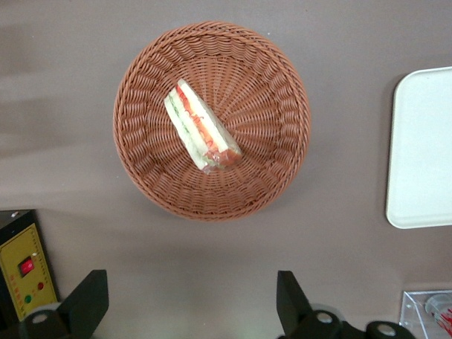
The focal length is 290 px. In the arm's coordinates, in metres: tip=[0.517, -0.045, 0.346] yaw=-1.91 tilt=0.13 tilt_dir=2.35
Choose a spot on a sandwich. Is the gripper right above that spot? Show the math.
Sandwich: pixel (199, 126)
Where the gripper would land: (218, 157)
Offset right in the image ≈ -0.020 m
Offset up in the image ≈ 0.062 m
Image right, in the arm's axes = (cos(yaw), sin(yaw)) = (cos(-1.91), sin(-1.91)) = (-0.333, -0.943)
Image up, in the arm's axes = (-sin(yaw), cos(yaw)) = (0.943, -0.333)
Move = offset right × image right + offset up × image up = -0.020 × (-0.333, -0.943) + 0.062 × (0.943, -0.333) = (0.065, -0.002) m
New position = tip + move = (0.517, -0.045) + (0.065, -0.002) = (0.582, -0.047) m
Length of the move = √(0.065² + (-0.002)²) = 0.065 m
Lined up (within 0.02 m)? 0.065 ≥ 0.02, so no
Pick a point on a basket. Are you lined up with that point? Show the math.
Basket: pixel (143, 167)
Where the gripper would land: (218, 157)
Offset right in the image ≈ -0.120 m
Offset up in the image ≈ -0.008 m
Image right, in the arm's axes = (cos(yaw), sin(yaw)) = (cos(-1.91), sin(-1.91)) = (-0.333, -0.943)
Image up, in the arm's axes = (-sin(yaw), cos(yaw)) = (0.943, -0.333)
Move = offset right × image right + offset up × image up = -0.120 × (-0.333, -0.943) + (-0.008) × (0.943, -0.333) = (0.032, 0.116) m
New position = tip + move = (0.517, -0.045) + (0.032, 0.116) = (0.549, 0.071) m
Length of the move = √(0.032² + 0.116²) = 0.120 m
Lined up (within 0.02 m)? 0.120 ≥ 0.02, so no
